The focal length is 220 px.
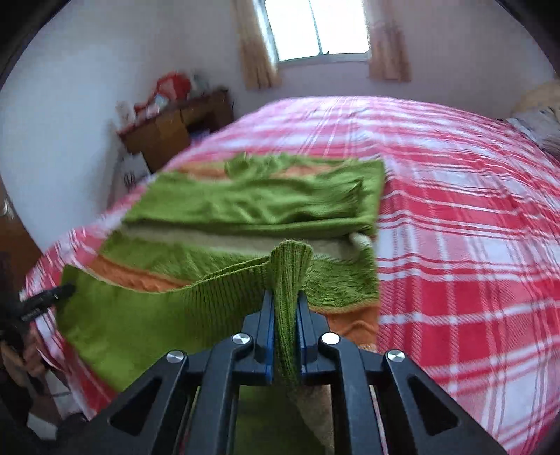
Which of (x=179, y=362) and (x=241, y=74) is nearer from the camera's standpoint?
(x=179, y=362)

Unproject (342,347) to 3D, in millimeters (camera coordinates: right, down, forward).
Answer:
(22, 38, 68)

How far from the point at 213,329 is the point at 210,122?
2306 mm

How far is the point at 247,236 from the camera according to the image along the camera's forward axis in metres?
0.224

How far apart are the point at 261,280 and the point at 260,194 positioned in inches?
6.53

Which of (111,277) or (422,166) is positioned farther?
(422,166)

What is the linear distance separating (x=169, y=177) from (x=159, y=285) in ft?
0.819

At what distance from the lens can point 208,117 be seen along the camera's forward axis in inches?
73.51

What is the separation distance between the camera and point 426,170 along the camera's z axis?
0.276 m

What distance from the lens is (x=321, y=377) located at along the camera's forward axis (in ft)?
0.204

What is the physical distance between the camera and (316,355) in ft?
0.225

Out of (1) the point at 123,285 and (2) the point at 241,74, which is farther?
(2) the point at 241,74

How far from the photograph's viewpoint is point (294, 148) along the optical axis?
409 mm

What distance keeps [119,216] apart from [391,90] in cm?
218.6

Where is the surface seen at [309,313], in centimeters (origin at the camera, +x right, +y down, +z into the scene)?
(1.2, 3.2, 9.1)

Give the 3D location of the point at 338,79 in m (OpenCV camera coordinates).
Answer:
(0.535, -1.518, 1.575)

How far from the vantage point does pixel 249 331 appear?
80 mm

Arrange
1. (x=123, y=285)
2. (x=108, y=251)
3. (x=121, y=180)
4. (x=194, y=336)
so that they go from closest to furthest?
(x=194, y=336)
(x=123, y=285)
(x=108, y=251)
(x=121, y=180)

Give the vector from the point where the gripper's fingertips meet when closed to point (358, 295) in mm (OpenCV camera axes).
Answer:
(55, 3, 18)

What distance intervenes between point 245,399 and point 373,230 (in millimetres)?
165

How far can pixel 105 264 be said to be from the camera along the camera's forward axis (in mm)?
243

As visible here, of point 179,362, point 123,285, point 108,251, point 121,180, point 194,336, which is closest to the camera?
point 179,362

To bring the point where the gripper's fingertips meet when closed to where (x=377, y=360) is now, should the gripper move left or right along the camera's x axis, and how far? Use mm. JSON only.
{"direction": "right", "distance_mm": 34}

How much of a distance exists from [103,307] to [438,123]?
2.941 ft

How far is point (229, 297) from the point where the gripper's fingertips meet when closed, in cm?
3.5

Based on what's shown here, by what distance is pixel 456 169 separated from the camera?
265 mm

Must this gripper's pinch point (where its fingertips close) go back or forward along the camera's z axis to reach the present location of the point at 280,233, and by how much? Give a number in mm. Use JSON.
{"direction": "forward", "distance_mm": 82}
